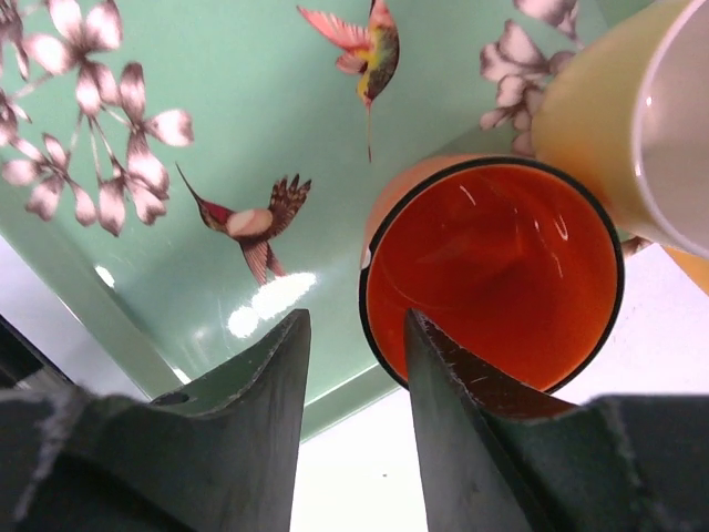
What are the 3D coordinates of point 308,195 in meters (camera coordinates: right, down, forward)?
(-0.026, -0.037, 0.218)

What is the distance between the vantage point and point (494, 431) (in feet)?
0.163

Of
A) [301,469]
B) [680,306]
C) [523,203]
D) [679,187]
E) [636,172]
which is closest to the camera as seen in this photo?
[636,172]

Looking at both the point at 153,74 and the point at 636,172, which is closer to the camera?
the point at 636,172

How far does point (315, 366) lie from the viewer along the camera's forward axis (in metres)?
0.246

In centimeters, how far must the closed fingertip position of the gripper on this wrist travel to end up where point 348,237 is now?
8.2

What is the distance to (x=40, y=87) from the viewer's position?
205 mm

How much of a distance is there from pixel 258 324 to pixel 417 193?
0.462 feet

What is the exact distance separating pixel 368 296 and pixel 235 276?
112 mm

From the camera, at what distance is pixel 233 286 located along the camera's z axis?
23.3 cm

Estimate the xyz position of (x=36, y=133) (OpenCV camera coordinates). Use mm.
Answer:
(-160, -67, 212)

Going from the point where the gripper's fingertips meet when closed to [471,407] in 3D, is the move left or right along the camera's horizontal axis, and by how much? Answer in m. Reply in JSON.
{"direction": "right", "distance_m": 0.019}

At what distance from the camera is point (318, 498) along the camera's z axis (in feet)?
0.905

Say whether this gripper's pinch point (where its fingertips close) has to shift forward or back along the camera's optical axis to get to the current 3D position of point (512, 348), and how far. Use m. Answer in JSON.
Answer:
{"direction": "forward", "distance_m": 0.031}

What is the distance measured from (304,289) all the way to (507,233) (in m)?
0.109

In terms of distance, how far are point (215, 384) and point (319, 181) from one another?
14.9 cm

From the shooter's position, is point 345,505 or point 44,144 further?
point 345,505

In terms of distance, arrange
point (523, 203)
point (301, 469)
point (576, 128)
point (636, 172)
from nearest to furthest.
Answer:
1. point (636, 172)
2. point (576, 128)
3. point (523, 203)
4. point (301, 469)

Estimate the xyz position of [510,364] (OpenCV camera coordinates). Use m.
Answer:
(0.060, 0.038, 0.172)

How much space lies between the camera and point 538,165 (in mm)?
129

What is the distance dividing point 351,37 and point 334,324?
143 mm

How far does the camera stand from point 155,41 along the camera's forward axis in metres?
0.199

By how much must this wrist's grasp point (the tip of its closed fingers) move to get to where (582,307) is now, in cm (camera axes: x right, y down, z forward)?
(8.3, -0.3, 0.8)

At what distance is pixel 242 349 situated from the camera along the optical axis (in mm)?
244

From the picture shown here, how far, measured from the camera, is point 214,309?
23.7 cm

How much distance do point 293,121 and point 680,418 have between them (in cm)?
20.2

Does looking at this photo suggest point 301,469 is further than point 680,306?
Yes
